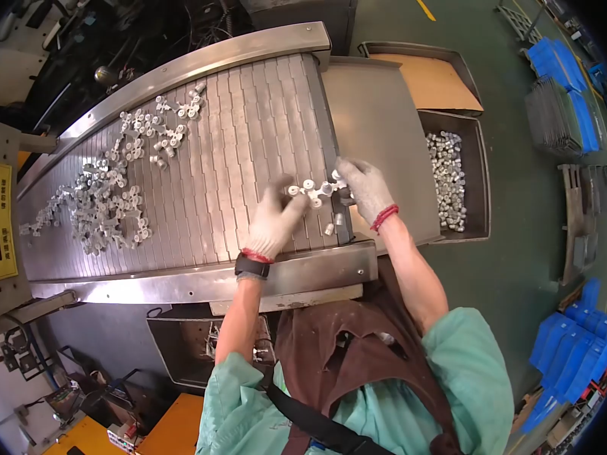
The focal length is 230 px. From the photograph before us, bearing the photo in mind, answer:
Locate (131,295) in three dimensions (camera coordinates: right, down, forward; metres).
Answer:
(-0.499, 0.199, 0.521)

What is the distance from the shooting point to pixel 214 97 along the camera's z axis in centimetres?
50.1

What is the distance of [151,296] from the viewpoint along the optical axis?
51.9 cm

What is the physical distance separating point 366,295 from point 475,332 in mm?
333

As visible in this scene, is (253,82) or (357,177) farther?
(253,82)

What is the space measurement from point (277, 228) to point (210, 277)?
9.21 inches

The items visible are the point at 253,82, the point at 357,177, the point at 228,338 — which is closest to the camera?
the point at 228,338

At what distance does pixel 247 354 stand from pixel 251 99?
559 mm

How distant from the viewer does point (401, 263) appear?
387mm

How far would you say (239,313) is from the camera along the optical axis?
371 mm

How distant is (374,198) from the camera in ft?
1.296

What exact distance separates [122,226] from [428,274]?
779mm

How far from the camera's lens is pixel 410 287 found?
372 millimetres

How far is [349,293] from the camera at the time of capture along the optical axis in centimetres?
52.8

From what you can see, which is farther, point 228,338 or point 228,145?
point 228,145

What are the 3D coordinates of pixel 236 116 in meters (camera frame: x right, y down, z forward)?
(-0.160, -0.271, 0.505)

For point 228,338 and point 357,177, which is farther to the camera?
point 357,177

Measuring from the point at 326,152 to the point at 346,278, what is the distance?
0.929 ft

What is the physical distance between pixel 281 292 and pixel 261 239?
0.598 feet

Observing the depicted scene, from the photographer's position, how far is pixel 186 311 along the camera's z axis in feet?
2.799

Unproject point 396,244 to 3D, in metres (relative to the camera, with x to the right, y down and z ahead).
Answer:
(0.166, 0.029, 0.393)

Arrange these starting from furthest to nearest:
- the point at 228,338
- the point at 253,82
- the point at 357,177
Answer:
the point at 253,82
the point at 357,177
the point at 228,338

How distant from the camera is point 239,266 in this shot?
408mm
